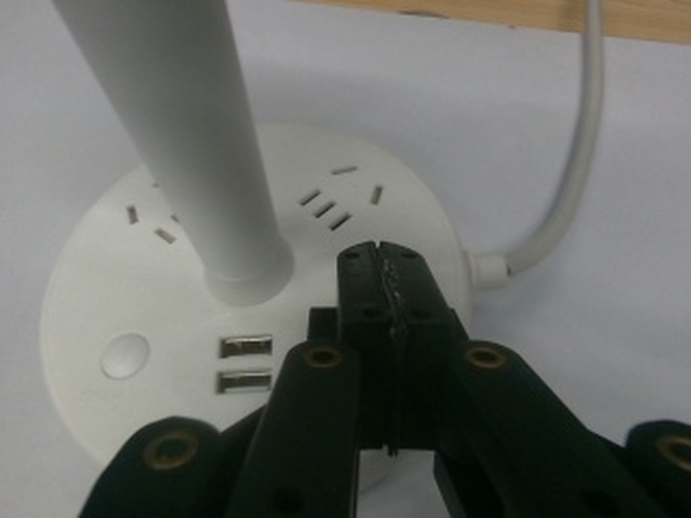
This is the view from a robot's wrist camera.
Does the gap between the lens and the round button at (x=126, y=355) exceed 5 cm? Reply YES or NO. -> YES.
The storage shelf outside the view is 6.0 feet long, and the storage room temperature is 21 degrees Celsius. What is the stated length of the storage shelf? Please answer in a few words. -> 6.0 feet
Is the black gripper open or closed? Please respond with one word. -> Closed
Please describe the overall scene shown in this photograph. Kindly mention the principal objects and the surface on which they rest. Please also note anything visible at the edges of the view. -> A white power-outlet unit with socket slots, two USB ports, a button and a thick white post rests on a pale surface. A white cable leads away from its right side, and a black robotic gripper extends into view from the bottom. A strip of light wood-coloured surface is visible along the top edge.
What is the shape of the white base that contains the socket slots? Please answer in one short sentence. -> The white base is circular.
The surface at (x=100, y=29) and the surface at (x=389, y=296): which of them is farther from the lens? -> It would be the surface at (x=389, y=296).
